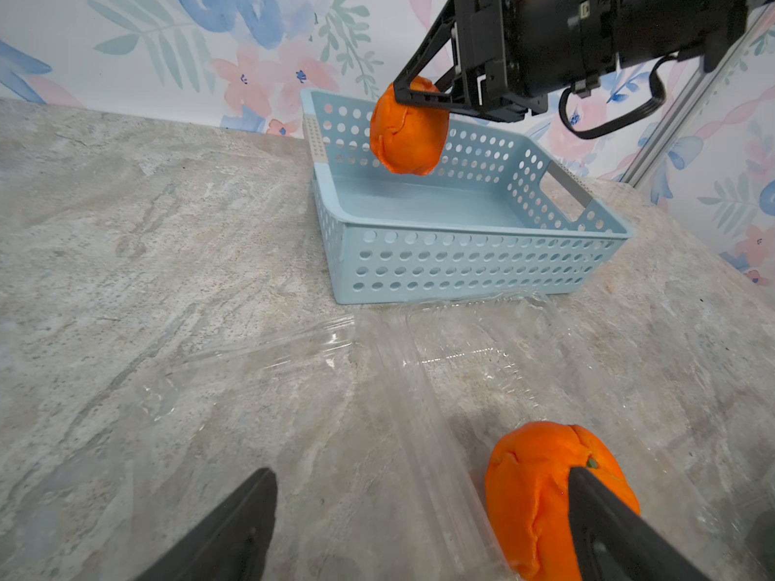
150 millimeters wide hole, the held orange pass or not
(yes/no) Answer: yes
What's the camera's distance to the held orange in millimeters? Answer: 264
